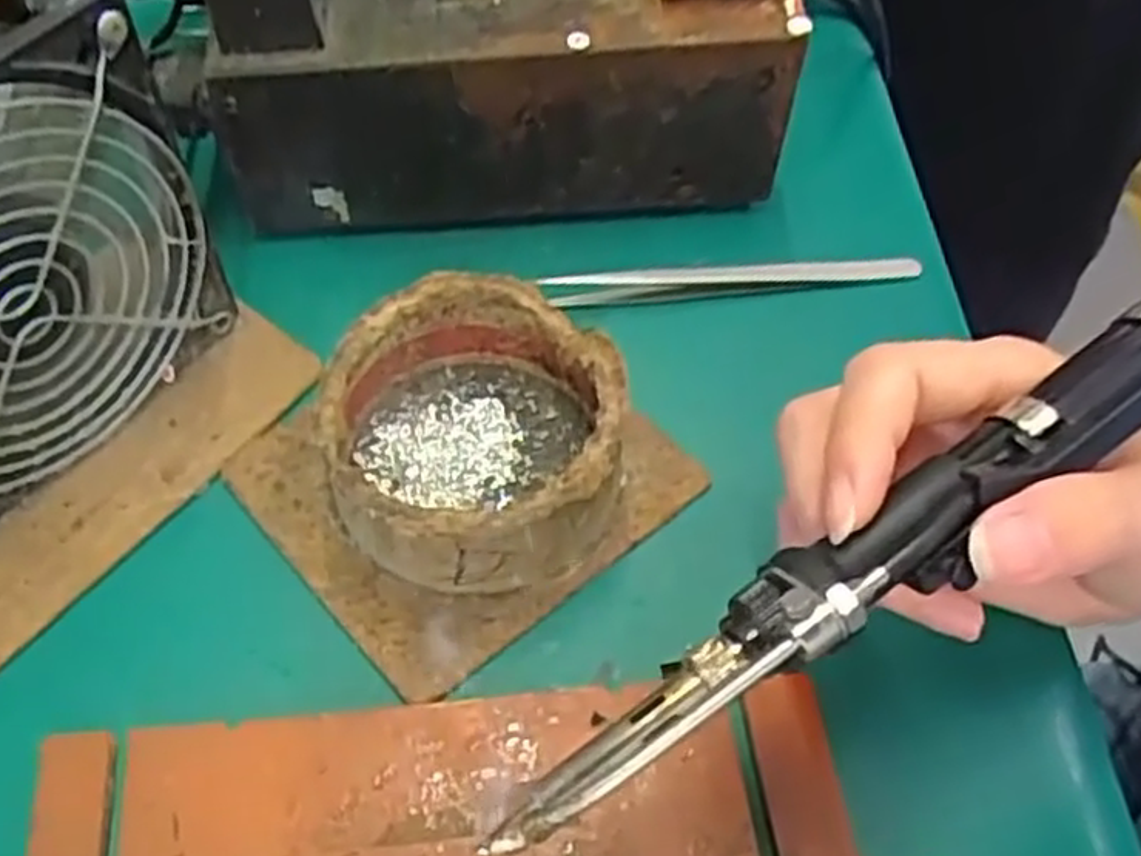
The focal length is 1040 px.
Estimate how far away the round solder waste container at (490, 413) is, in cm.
29.3
